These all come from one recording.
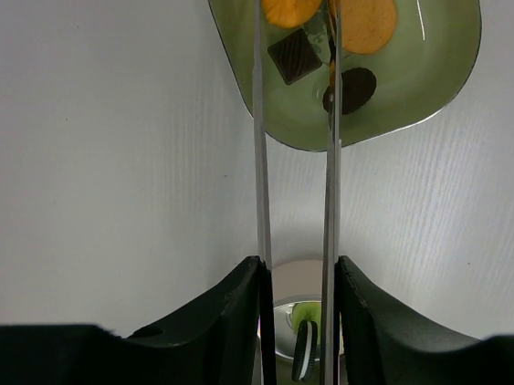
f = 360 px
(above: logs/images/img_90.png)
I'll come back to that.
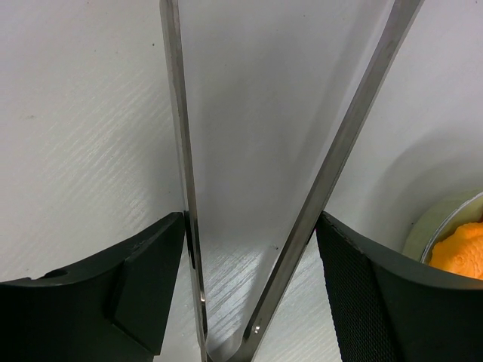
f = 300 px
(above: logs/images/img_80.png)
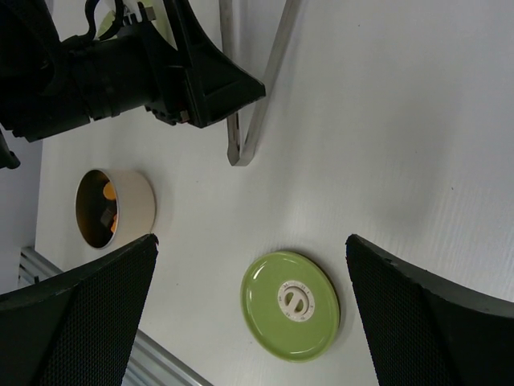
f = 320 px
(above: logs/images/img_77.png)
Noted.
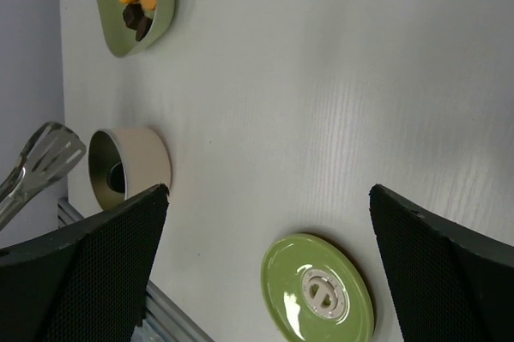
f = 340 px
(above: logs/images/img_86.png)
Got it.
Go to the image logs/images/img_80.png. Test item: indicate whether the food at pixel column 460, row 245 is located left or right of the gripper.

Right.

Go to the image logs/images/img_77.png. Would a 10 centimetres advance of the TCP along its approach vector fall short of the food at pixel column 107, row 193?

Yes.

